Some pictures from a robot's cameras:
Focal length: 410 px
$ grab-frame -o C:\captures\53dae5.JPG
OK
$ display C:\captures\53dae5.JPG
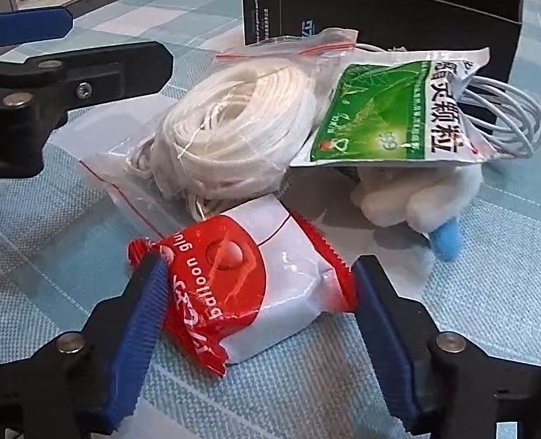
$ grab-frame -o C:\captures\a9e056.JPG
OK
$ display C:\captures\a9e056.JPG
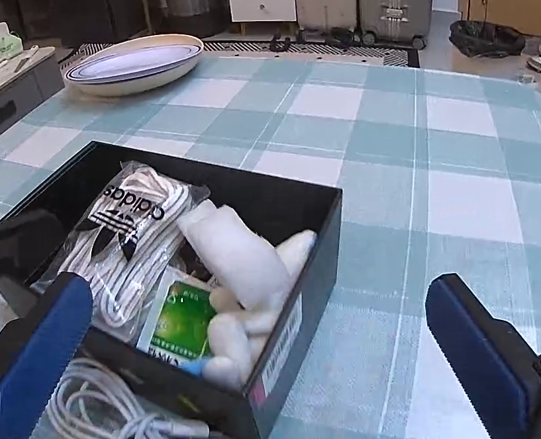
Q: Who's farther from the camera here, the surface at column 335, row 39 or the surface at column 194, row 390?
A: surface at column 335, row 39
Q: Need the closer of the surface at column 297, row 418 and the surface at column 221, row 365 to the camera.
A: surface at column 221, row 365
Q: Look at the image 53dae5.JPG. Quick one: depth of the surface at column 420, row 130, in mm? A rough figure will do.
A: 125
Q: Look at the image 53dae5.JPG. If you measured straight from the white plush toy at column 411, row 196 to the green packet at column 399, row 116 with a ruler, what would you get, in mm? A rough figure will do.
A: 28
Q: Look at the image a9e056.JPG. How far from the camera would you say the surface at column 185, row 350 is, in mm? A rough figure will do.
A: 200
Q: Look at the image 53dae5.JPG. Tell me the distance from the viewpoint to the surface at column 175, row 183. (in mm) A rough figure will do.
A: 155
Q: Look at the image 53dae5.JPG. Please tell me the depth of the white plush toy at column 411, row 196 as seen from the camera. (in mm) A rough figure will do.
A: 132
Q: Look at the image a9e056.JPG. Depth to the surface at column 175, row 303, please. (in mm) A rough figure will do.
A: 217
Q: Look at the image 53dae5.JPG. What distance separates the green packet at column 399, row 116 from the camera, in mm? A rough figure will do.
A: 132
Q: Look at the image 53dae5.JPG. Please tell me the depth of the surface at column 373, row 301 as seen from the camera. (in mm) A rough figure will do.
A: 99
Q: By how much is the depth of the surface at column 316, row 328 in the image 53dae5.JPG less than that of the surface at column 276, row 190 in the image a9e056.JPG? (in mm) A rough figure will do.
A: 82
